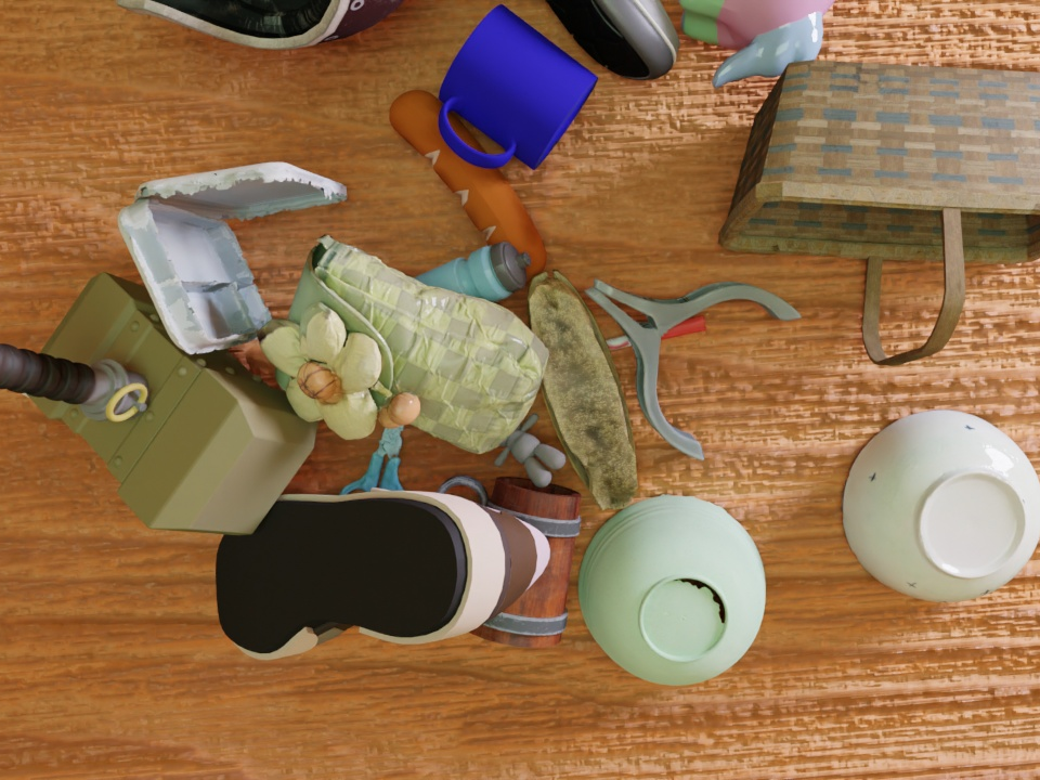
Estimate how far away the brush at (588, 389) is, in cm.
74.6
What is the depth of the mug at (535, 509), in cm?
74.8
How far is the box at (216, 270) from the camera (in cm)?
65.1
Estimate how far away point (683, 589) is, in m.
0.721
